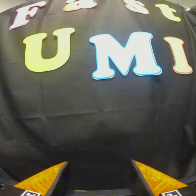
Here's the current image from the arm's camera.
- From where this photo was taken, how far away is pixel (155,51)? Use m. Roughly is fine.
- It's 0.60 m away.
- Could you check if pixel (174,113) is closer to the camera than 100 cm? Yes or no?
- yes
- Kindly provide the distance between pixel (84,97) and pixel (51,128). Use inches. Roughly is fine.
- It's about 11 in.
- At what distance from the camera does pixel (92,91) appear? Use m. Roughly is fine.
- I'd estimate 0.63 m.
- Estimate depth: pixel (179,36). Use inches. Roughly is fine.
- Roughly 24 in from the viewpoint.
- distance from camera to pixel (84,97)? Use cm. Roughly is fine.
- About 63 cm.
